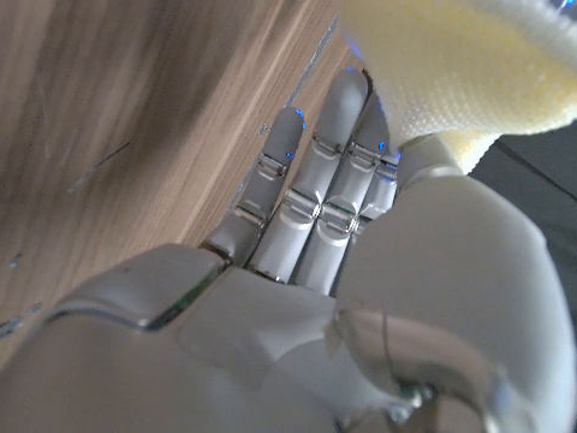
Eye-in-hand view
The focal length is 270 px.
From the camera's viewpoint, is pixel (x=349, y=158) closer in than pixel (x=183, y=45)?
1. Yes 2. No

1

Which is at a greater distance from the camera, pixel (x=571, y=209) or pixel (x=9, y=76)?
1. pixel (x=9, y=76) 2. pixel (x=571, y=209)

2

How far apart, point to point, are pixel (x=9, y=76) and pixel (x=378, y=158)?
1. 3.0 inches 2. 5.3 inches

2

How much distance lies between pixel (x=93, y=67) and pixel (x=571, y=209), point to point?
1. 27.3 inches 2. 13.2 inches 3. 6.4 inches

1

So how far away from us is pixel (x=378, y=158) in this picture?
1. 4.6 inches 2. 9.8 inches

1

